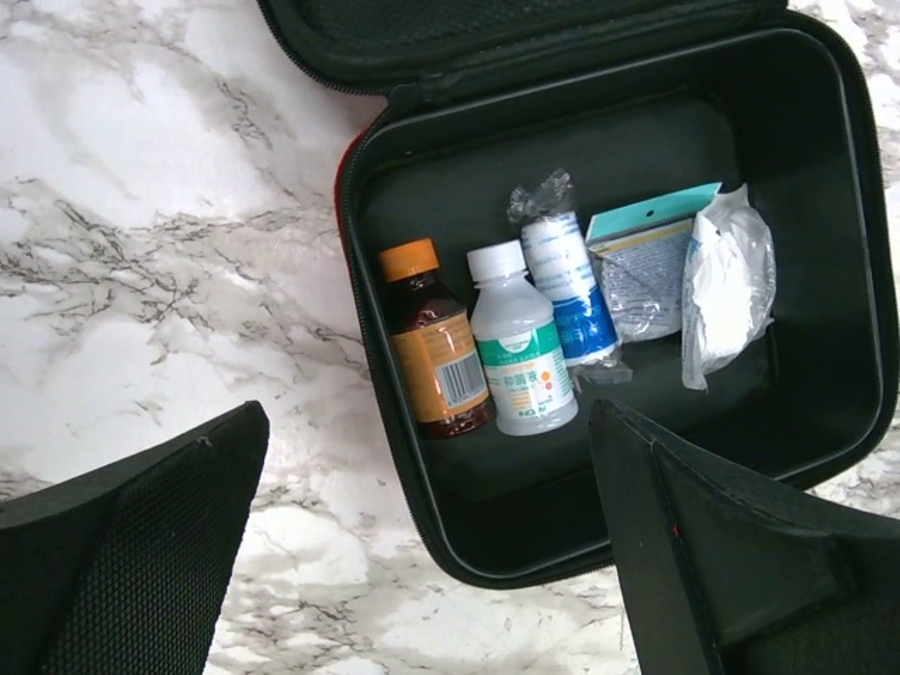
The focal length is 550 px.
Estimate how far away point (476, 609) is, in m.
0.355
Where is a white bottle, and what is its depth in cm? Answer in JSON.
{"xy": [521, 349], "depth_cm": 28.1}
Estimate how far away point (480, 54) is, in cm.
22.2
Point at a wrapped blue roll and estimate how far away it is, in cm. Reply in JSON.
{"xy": [566, 281], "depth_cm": 29.5}
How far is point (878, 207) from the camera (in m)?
0.265
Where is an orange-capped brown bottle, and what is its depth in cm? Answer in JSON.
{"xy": [433, 352], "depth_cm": 27.5}
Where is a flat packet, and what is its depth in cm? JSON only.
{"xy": [640, 274], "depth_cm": 30.6}
